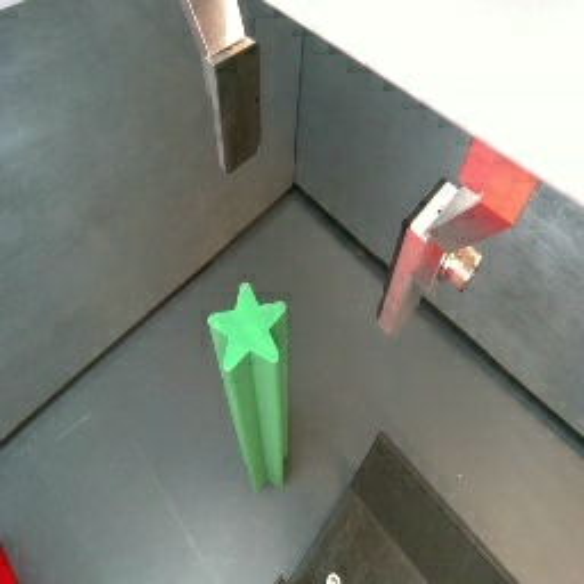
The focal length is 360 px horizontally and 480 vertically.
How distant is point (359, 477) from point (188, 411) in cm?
14.1

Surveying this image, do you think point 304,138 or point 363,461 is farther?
point 304,138

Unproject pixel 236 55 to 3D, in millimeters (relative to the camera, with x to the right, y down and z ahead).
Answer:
(-16, -58, 114)

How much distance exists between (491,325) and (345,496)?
6.60 inches

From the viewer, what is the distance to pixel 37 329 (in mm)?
286

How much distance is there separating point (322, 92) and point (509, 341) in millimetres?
249

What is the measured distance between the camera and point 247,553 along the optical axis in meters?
0.248

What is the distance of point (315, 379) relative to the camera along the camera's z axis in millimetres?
307

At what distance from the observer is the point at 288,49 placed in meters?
0.375

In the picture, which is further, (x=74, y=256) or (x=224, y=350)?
(x=74, y=256)

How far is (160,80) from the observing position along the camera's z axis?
0.326 metres

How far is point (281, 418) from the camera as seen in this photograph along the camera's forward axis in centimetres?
19.1

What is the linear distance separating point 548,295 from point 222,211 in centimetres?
29.3

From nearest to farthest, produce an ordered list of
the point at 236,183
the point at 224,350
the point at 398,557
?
1. the point at 224,350
2. the point at 398,557
3. the point at 236,183

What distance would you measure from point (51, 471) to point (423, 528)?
0.903 ft

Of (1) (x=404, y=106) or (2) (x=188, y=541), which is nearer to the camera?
(2) (x=188, y=541)

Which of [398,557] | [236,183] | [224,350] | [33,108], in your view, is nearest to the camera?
[224,350]

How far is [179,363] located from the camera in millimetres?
315

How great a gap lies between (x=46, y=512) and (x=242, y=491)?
0.144m

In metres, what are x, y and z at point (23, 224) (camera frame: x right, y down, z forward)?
(-0.206, -0.041, 0.279)

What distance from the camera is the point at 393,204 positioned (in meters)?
0.341

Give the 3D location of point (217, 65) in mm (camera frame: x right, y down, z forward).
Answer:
(-21, -54, 112)

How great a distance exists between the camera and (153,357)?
1.044 ft
